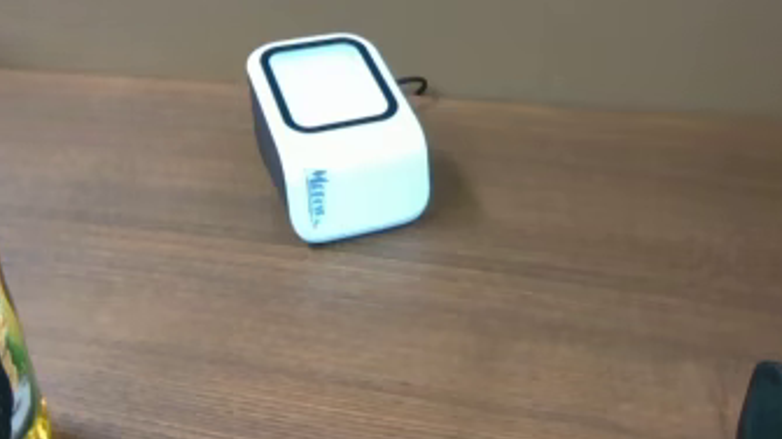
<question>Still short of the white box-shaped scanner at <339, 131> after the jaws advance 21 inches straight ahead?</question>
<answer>Nope</answer>
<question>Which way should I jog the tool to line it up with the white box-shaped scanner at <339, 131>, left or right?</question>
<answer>For the white box-shaped scanner at <339, 131>, it's left.</answer>
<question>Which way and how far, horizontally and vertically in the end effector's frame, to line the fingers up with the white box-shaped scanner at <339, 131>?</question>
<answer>Shift 0.9 inches left and 4.7 inches down.</answer>
